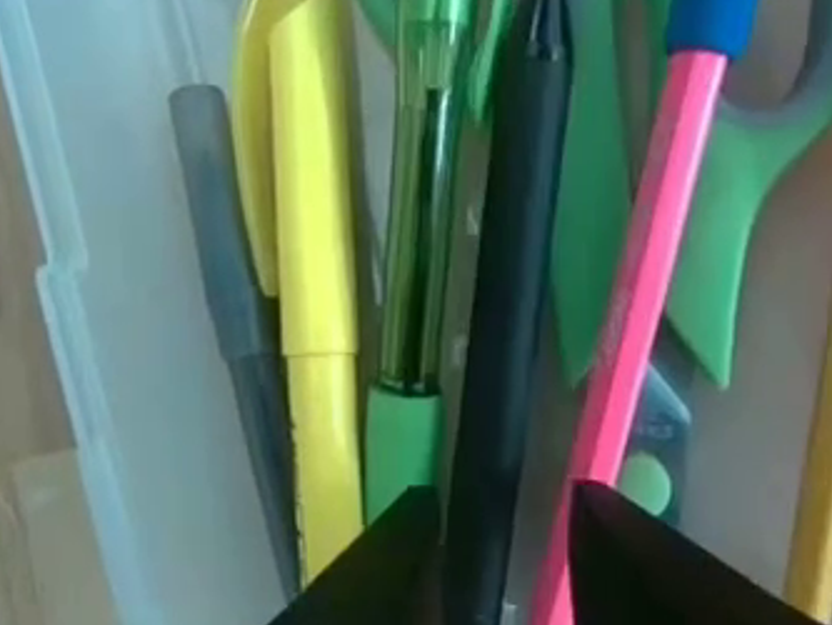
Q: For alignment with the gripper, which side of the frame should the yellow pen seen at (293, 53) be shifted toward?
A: Right.
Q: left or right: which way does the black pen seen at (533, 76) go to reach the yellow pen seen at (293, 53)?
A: Left.
